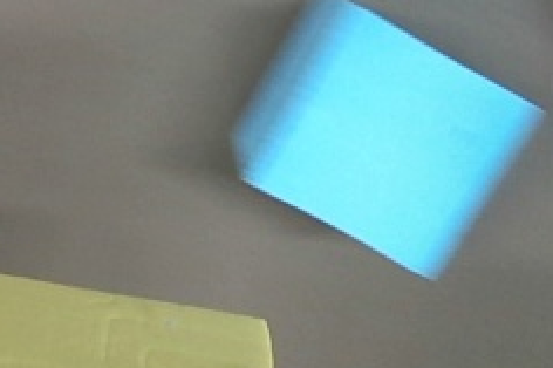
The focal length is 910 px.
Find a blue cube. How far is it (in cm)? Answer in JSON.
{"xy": [369, 130], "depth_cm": 26.0}
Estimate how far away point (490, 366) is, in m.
0.332
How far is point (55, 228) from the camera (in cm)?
32.8
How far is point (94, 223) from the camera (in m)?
0.328
